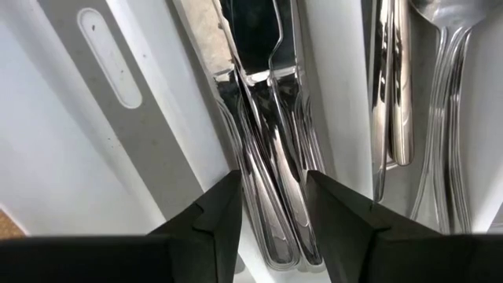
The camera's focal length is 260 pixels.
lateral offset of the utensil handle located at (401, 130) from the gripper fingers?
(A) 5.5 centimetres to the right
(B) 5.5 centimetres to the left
(A)
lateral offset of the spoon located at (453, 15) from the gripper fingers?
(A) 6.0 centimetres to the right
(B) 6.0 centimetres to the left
(A)
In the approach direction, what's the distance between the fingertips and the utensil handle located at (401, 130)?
1.1 centimetres.
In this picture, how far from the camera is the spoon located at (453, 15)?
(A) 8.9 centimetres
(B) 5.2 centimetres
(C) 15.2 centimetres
(A)
